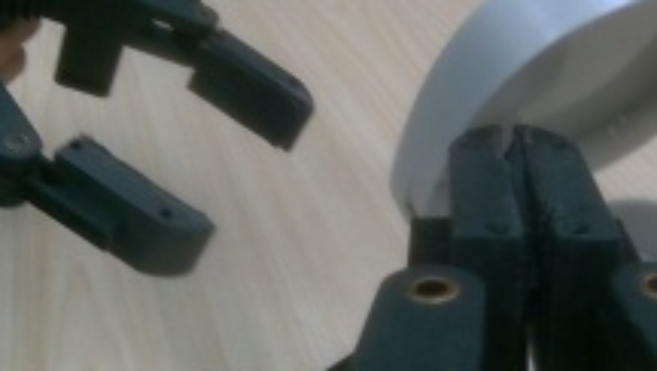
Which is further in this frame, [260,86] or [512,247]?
[260,86]

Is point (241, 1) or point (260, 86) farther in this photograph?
point (241, 1)

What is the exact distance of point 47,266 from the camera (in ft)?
0.933

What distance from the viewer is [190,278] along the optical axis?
276 millimetres

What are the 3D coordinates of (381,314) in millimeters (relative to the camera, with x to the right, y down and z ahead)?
(5, 13, 66)

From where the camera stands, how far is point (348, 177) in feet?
1.034

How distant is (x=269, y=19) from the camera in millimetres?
424

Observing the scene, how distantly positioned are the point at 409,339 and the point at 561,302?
2.2 cm

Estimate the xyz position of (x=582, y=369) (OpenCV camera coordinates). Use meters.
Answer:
(0.029, 0.021, 0.073)

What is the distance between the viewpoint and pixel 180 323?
0.854 ft

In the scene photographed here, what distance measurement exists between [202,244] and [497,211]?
10.7 centimetres

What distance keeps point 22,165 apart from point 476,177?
0.380 ft

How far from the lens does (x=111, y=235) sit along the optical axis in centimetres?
16.7

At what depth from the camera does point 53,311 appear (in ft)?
0.879

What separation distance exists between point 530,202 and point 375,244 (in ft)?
0.657

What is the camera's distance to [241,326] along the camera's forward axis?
25.8 centimetres
